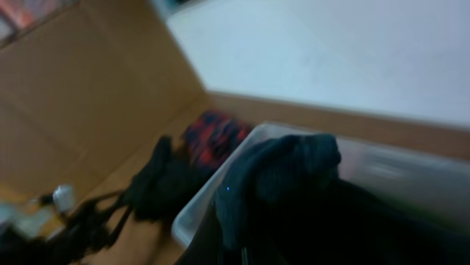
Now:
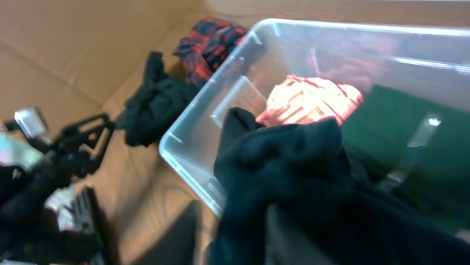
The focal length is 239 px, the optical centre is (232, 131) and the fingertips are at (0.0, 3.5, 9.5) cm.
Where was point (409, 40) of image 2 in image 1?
[367, 156]
